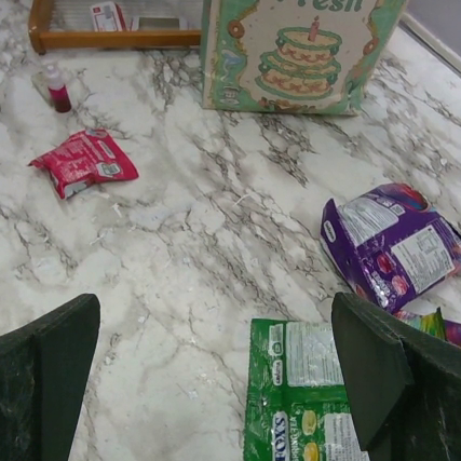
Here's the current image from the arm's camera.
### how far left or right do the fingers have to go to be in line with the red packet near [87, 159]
Left by 14.8 cm.

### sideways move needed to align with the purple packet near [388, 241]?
Right by 15.3 cm.

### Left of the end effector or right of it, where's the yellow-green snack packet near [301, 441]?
Right.

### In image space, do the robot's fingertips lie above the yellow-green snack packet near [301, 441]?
Yes.

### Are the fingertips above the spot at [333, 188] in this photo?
No.

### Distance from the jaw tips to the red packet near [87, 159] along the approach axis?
28.9 cm.

